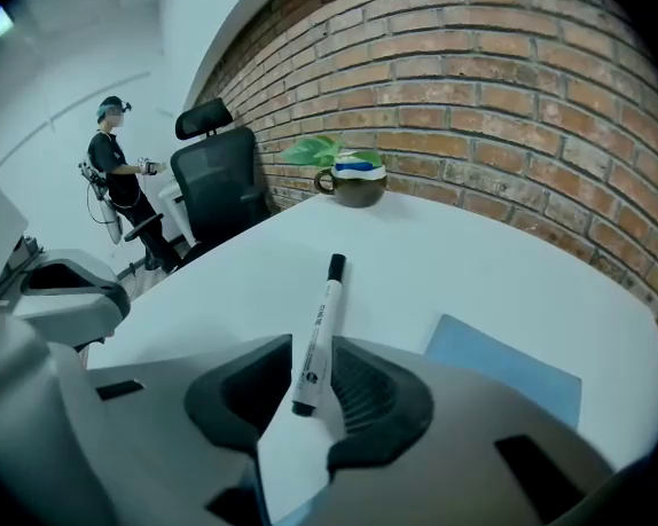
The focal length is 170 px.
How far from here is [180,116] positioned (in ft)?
1.90

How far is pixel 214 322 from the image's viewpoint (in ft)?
0.49

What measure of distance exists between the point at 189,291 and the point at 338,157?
0.30 metres

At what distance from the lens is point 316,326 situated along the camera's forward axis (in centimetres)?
13.0

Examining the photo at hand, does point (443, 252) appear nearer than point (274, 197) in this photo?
Yes

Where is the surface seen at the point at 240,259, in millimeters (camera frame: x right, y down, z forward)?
(-123, -4, 222)

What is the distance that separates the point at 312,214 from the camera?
0.30 metres

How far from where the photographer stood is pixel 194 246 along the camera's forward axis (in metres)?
0.83

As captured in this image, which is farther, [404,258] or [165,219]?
[165,219]

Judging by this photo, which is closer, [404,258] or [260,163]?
[404,258]

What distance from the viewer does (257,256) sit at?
0.736ft

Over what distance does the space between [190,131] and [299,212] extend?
1.02m

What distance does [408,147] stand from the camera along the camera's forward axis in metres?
0.36

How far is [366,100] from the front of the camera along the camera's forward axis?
34.8 centimetres

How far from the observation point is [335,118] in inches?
17.14

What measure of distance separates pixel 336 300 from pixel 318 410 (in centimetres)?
8.5

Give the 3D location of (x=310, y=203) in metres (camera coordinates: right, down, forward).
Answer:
(-0.038, -0.122, 0.341)

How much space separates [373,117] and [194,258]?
959mm

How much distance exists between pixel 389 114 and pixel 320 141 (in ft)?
0.86

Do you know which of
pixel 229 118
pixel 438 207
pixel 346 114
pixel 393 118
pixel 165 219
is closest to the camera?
pixel 438 207

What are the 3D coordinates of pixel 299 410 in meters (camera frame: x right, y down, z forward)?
(-0.019, 0.106, 0.103)

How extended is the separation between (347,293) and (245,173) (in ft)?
3.02

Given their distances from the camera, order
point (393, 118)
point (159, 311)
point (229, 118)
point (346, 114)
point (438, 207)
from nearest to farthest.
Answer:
point (159, 311), point (438, 207), point (393, 118), point (346, 114), point (229, 118)
